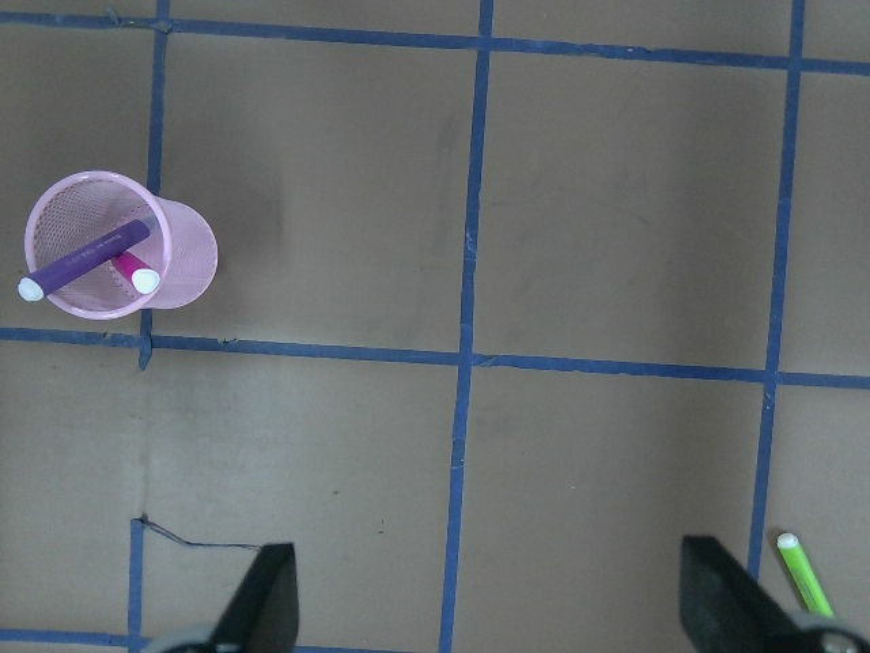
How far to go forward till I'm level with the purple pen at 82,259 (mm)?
237 mm

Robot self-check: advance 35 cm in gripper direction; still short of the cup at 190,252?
no

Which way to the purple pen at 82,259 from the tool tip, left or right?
left

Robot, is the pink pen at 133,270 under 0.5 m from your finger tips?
yes

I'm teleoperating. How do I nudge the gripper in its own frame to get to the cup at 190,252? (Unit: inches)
left 7.0 in; up 3.1 in; forward 10.8 in

